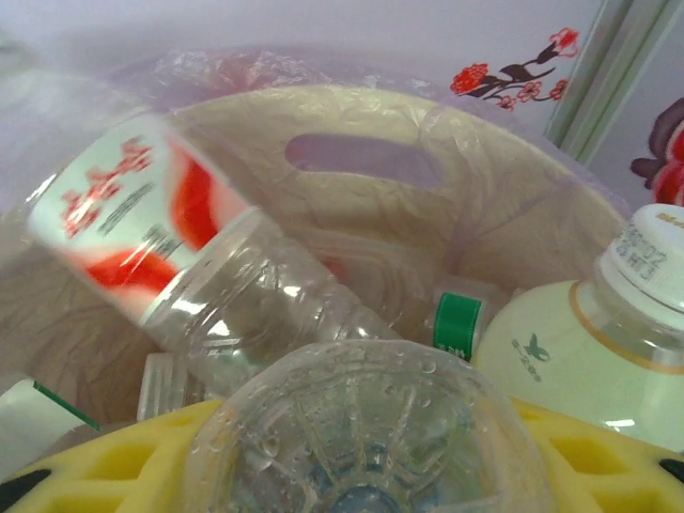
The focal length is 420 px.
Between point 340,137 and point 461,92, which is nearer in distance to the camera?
point 340,137

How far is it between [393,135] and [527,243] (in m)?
0.082

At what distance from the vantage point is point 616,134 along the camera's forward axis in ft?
1.136

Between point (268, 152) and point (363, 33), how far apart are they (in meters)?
0.113

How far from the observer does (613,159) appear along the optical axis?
356 mm

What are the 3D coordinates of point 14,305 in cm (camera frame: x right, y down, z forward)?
(-13.7, 2.0, 17.0)

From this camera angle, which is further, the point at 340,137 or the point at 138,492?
the point at 340,137

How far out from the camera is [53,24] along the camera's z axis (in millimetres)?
219

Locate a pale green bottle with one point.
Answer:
[568,353]

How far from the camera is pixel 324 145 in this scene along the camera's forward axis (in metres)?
0.223

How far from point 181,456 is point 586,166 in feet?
1.381

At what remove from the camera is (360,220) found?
0.852 ft

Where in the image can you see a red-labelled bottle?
(160, 230)

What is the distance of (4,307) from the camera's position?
16.7 centimetres

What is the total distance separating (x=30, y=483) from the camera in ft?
0.200

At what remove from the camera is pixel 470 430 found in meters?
0.083

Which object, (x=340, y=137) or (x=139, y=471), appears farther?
(x=340, y=137)

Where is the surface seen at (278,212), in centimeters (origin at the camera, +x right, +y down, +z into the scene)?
(-4.1, -2.8, 25.6)

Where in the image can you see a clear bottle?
(363, 428)

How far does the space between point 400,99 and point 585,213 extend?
0.093 meters
